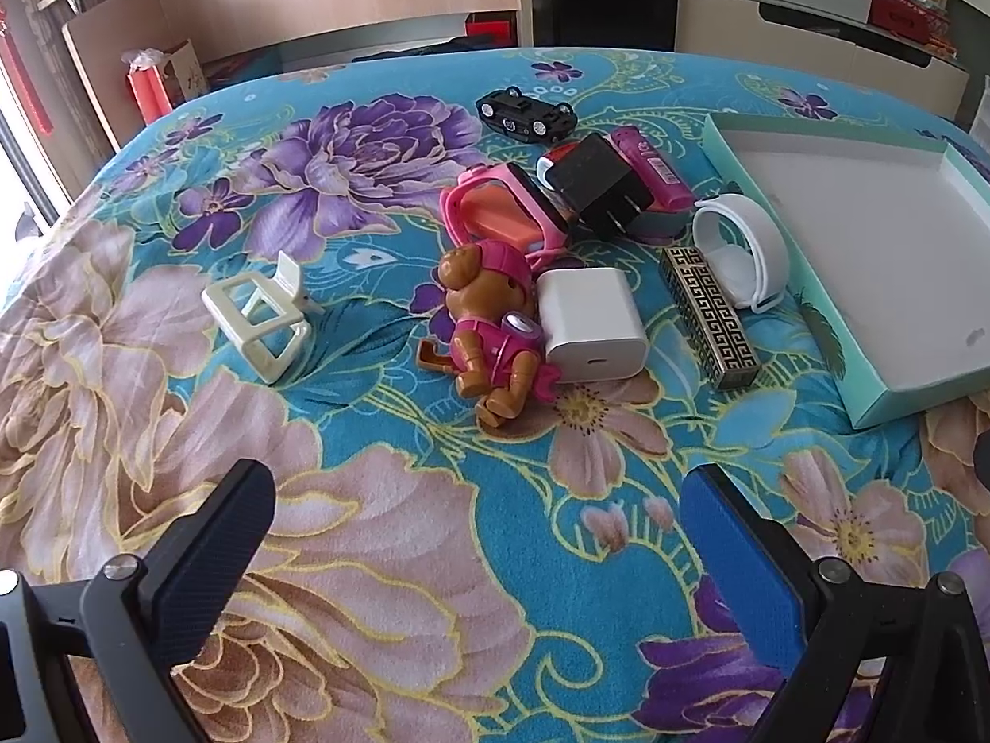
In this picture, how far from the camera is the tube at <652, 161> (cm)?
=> 25.7 cm
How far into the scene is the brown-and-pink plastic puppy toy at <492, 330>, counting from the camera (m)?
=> 0.191 m
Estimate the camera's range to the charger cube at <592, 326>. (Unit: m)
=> 0.187 m
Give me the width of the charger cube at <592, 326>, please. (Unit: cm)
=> 4.0 cm
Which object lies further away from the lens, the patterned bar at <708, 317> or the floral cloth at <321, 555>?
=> the patterned bar
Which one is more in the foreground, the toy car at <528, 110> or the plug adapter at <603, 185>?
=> the plug adapter
